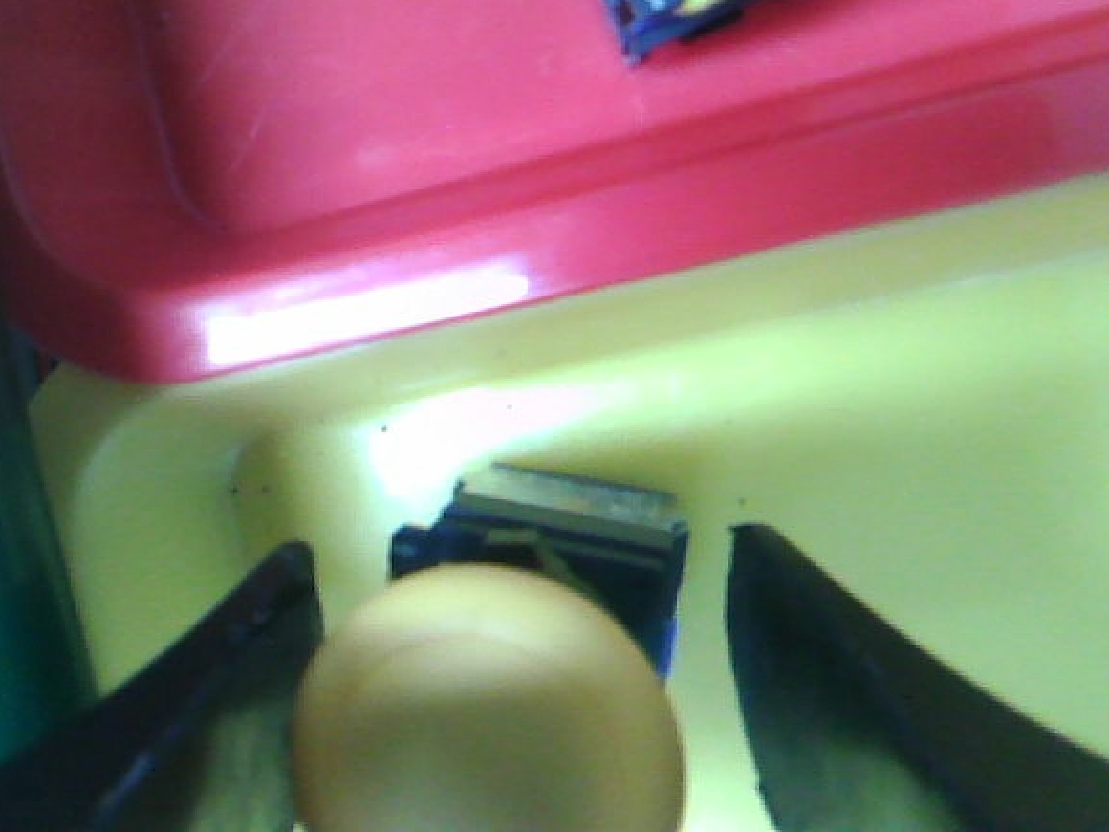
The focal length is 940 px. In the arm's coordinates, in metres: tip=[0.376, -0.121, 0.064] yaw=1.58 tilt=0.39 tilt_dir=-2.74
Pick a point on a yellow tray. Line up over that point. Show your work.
Yellow tray: pixel (901, 393)
Where the gripper would land: (540, 609)
Gap right in the picture ≈ 0.053 m
Gap up in the picture ≈ 0.024 m
Picture right, in the arm's axes = (cos(yaw), sin(yaw)) = (cos(1.58), sin(1.58)) = (-0.009, 1.000)
Picture up, in the arm's axes = (-sin(yaw), cos(yaw)) = (-1.000, -0.009)
Move = gap right × picture right + gap up × picture up = 0.053 × (-0.009, 1.000) + 0.024 × (-1.000, -0.009) = (-0.024, 0.053) m
Goal = tip + move = (0.376, -0.121) + (-0.024, 0.053) = (0.352, -0.068) m
Distance to move = √((-0.024)² + 0.053²) = 0.058 m
Lined up already (within 0.02 m)? 0.058 ≥ 0.02, so no
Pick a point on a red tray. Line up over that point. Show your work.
Red tray: pixel (285, 134)
Where the gripper would land: (540, 609)
Gap right in the picture ≈ -0.049 m
Gap up in the picture ≈ 0.071 m
Picture right, in the arm's axes = (cos(yaw), sin(yaw)) = (cos(1.58), sin(1.58)) = (-0.009, 1.000)
Picture up, in the arm's axes = (-sin(yaw), cos(yaw)) = (-1.000, -0.009)
Move = gap right × picture right + gap up × picture up = -0.049 × (-0.009, 1.000) + 0.071 × (-1.000, -0.009) = (-0.071, -0.050) m
Goal = tip + move = (0.376, -0.121) + (-0.071, -0.050) = (0.305, -0.171) m
Distance to move = √((-0.071)² + (-0.050)²) = 0.087 m
Lined up already (within 0.02 m)? 0.087 ≥ 0.02, so no
